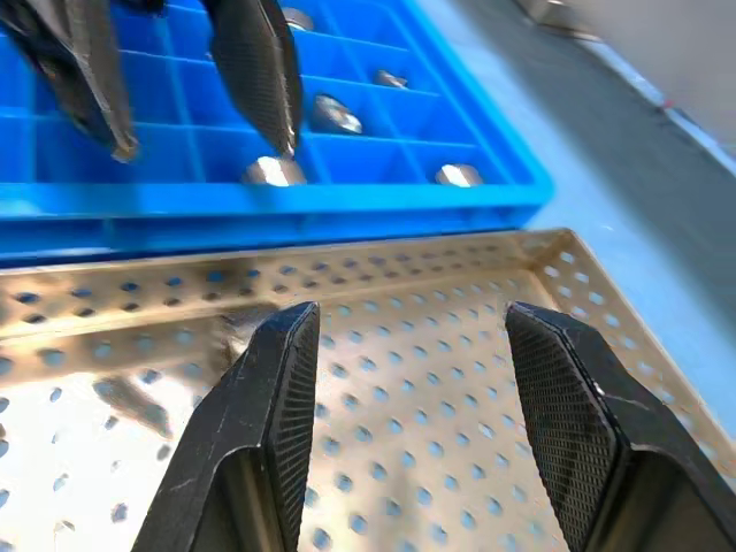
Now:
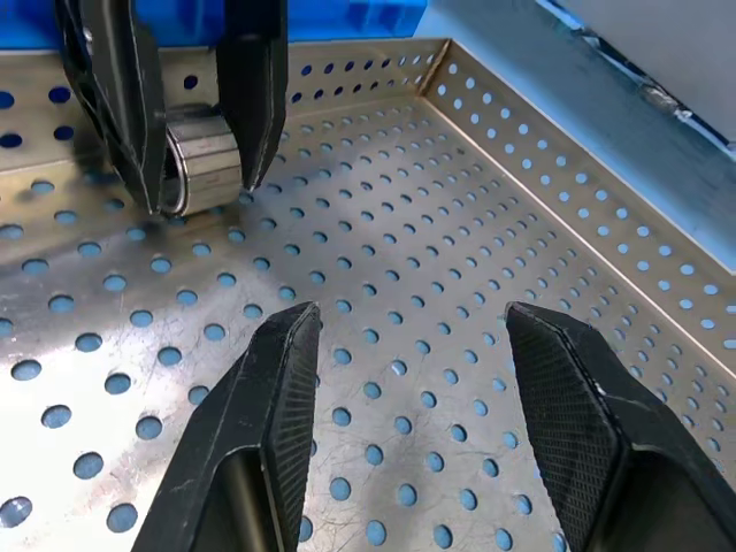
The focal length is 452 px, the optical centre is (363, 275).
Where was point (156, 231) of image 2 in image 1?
hidden
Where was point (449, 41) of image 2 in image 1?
[565, 230]
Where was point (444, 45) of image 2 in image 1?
[560, 233]
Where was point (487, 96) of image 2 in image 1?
[597, 294]
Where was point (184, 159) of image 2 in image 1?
hidden
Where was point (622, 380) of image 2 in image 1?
on the gripper
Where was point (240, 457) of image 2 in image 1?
on the gripper
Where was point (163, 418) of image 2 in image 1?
out of view
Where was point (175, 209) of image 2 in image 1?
hidden
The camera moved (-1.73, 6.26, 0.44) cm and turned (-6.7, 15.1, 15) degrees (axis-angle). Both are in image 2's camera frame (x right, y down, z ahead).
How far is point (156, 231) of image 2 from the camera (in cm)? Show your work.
Same point in image 1: hidden, so can't triangulate
Estimated depth ≈ 15.1 cm
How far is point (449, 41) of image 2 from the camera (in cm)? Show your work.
Same point in image 1: (565, 230)
Lens distortion: small
Without the rotation = (565, 230) rotated by (6.7, -15.1, -15) degrees = (415, 148)
Shift in y = 148 - 41 = 107 px
Pixels from centre = 148 - 275 = -127 px
Depth = (focal length × move down - pixels from centre × move ahead) / shift = (452 × 6.26 - (-127) × 0.44) / 107 = (2829.52 - (-55.88)) / 107 = 2885.4 / 107 = 27.0 cm
